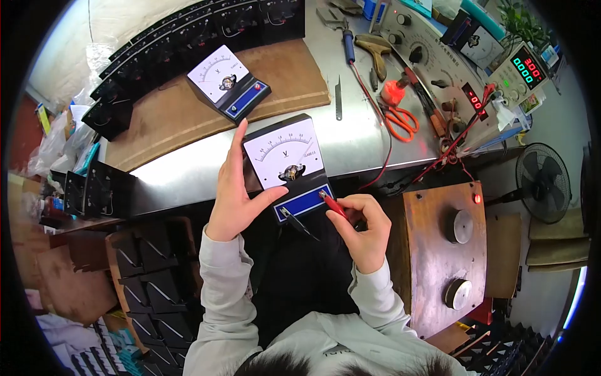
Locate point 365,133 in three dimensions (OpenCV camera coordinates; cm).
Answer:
(11.5, -10.3, 32.6)

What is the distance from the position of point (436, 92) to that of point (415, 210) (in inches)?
11.58

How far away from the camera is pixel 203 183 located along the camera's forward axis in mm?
300

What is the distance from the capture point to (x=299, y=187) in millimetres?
279

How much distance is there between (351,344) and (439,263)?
343mm

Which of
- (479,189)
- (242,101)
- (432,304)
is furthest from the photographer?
(479,189)

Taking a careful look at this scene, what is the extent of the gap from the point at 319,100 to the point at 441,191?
40.0cm

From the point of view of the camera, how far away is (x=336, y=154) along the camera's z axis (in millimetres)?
318

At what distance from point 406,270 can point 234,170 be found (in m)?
0.449

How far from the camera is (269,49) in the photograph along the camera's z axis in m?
0.366

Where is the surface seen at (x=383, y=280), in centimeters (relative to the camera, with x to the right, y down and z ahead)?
(13.1, 14.6, 26.7)

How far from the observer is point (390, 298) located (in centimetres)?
28.0

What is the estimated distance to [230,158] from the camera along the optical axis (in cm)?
23.5

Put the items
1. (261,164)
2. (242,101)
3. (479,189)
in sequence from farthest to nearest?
(479,189) > (242,101) > (261,164)

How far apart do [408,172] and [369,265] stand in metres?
0.377

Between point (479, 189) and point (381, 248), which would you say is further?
point (479, 189)

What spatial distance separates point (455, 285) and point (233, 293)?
1.889ft

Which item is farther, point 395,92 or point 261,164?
point 395,92

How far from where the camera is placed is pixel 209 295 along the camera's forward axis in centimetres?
25.4

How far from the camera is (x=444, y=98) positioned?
12.02 inches

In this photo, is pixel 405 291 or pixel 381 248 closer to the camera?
pixel 381 248

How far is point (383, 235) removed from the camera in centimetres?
24.6

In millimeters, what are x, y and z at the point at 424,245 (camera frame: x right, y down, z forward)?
(309, 139, 404)
